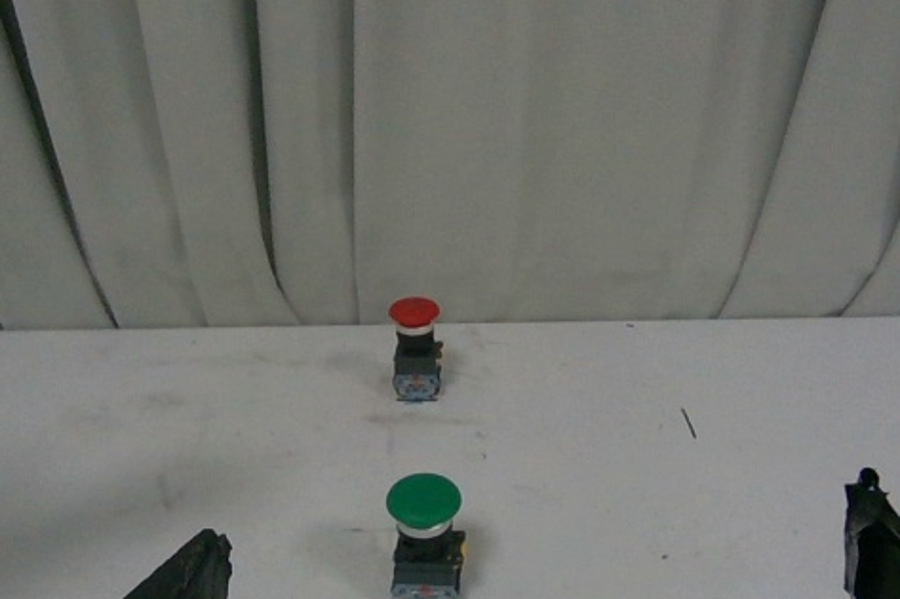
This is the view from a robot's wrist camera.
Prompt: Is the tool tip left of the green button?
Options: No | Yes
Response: No

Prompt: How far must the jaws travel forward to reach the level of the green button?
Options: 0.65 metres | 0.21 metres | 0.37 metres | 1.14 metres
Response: 0.21 metres

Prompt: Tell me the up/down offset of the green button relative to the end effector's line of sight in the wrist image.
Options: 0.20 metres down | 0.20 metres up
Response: 0.20 metres down

